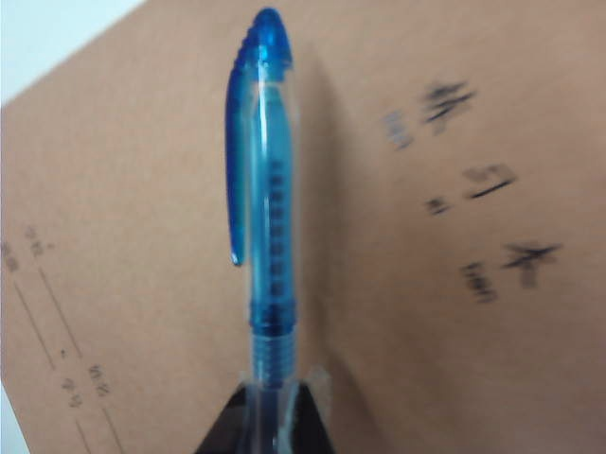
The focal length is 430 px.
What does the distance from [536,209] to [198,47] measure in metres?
0.108

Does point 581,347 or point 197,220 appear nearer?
point 581,347

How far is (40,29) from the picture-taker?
15.0cm

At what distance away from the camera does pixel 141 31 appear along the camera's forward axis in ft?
0.455

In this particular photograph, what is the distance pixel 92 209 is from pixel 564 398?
0.494 feet

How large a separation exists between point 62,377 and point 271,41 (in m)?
0.133

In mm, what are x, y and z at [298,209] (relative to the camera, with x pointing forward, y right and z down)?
(126, -3, -5)

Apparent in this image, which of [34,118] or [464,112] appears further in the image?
[34,118]

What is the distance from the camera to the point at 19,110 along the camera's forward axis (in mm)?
152

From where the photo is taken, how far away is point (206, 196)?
5.27 inches

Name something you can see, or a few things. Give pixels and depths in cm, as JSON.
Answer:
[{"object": "notebook", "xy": [436, 359], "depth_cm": 11.8}, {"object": "pen", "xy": [268, 208], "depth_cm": 9.9}]

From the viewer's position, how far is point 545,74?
0.109 meters

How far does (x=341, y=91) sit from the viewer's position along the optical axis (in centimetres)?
12.2

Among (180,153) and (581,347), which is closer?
(581,347)

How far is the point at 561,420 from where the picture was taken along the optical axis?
0.111 metres

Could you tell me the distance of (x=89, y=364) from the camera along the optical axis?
0.483 feet

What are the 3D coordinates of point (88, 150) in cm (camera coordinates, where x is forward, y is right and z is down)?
(14.5, -7.4, -2.5)

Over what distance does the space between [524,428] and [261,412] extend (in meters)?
0.070
